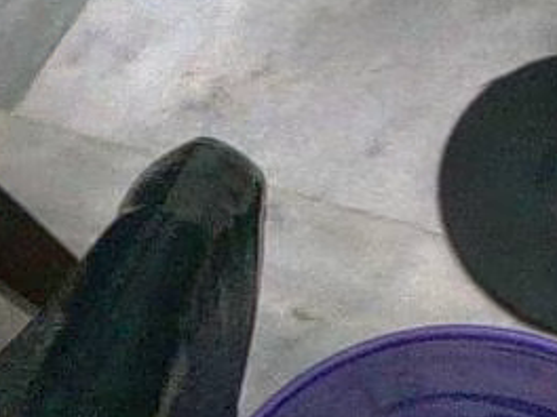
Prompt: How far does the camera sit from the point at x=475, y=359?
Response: 441 mm.

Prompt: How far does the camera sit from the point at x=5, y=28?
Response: 990 mm.

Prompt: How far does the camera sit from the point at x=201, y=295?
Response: 73 mm.

